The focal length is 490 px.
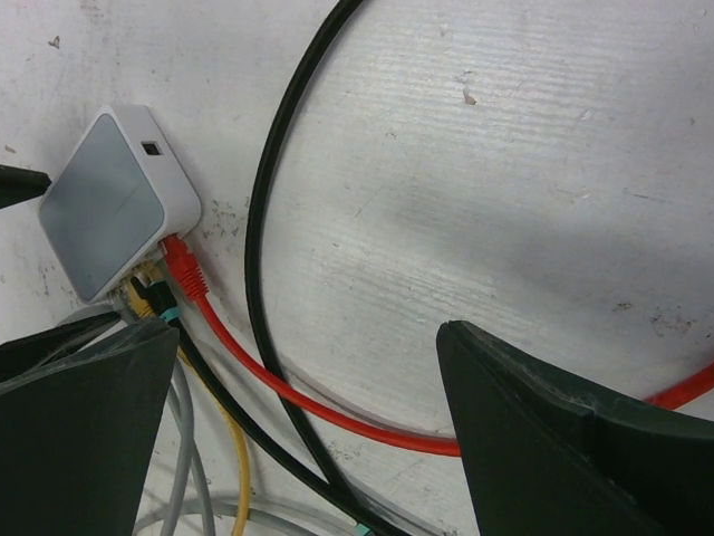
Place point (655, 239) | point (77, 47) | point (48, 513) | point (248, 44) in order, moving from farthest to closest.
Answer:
point (77, 47) → point (248, 44) → point (655, 239) → point (48, 513)

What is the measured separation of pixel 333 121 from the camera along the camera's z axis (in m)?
0.197

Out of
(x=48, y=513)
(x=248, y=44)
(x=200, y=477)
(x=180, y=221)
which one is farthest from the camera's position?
(x=200, y=477)

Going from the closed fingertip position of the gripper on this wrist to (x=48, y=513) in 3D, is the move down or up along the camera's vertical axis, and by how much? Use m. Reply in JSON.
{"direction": "down", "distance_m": 0.022}

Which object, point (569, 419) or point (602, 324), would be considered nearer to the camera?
point (569, 419)

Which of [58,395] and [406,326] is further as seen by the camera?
[406,326]

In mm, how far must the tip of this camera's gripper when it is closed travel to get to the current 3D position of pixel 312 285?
74

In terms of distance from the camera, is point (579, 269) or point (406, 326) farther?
point (406, 326)

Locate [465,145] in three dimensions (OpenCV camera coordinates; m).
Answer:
(0.038, -0.044, 0.177)

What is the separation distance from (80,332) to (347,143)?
0.169 m

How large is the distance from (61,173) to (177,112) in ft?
0.255

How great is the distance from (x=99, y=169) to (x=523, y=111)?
0.198 m

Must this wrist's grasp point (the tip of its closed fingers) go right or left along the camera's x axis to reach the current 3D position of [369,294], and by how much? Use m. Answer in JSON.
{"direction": "right", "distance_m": 0.021}

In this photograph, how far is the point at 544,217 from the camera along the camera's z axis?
0.562 feet

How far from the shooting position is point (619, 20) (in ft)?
0.487

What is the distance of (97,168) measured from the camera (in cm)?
23.5

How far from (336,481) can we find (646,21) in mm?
222

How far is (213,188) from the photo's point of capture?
234mm

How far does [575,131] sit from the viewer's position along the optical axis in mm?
161

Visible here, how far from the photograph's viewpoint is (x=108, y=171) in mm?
231

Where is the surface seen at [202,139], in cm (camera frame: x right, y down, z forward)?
(-7.5, -6.3, 22.9)

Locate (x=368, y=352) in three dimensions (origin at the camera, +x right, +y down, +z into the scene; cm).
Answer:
(0.5, 3.8, 21.8)

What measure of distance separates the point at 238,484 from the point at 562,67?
26.8 cm

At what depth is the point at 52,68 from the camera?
26.6cm

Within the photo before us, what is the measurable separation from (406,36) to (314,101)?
0.045 meters

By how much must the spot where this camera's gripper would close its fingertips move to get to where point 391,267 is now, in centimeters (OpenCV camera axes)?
(3.0, -1.8, 5.4)

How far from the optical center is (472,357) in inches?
4.81
